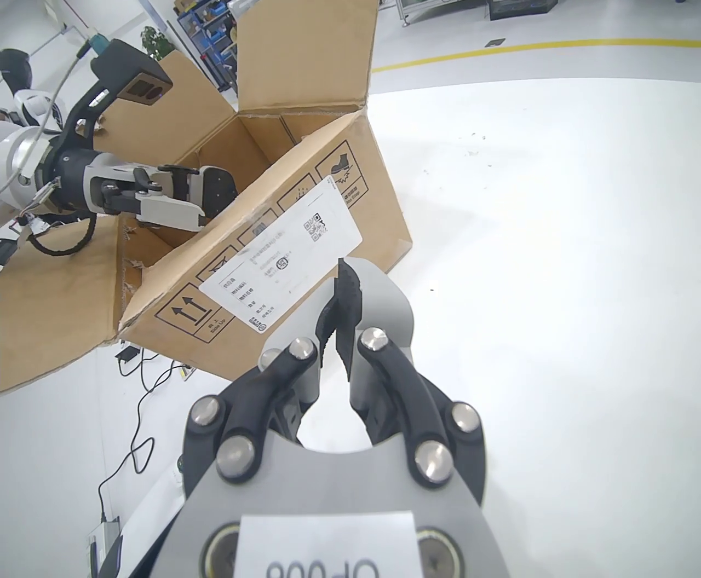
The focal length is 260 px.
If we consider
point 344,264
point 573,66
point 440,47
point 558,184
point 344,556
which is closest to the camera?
point 344,556

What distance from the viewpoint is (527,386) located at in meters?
0.185

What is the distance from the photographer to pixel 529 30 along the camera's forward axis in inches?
66.02

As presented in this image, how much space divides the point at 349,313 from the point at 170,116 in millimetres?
428

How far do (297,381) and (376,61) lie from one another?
11.198 feet

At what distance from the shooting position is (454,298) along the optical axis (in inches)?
9.70

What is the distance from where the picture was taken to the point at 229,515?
48 mm

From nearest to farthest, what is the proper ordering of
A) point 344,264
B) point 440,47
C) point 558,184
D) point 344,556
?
point 344,556
point 344,264
point 558,184
point 440,47

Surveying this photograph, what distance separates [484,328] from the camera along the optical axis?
220 millimetres

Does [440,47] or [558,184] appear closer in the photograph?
[558,184]

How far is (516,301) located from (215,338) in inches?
9.93

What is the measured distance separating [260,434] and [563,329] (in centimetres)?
23.3

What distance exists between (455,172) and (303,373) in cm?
34.5

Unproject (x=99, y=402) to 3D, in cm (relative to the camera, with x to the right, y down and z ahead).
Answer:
(-139.2, 71.1, 145.8)

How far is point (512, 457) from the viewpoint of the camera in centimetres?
16.7

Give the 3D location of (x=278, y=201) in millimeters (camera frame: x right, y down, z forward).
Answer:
(-43, -55, 183)

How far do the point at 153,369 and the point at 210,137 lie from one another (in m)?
1.477

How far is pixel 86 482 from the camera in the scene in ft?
3.829

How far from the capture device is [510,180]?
0.951ft

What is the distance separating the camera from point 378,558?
4.2cm

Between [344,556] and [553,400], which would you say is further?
[553,400]

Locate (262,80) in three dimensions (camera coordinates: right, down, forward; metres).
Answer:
(-0.089, -0.233, 0.297)

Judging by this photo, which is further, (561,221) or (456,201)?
(456,201)
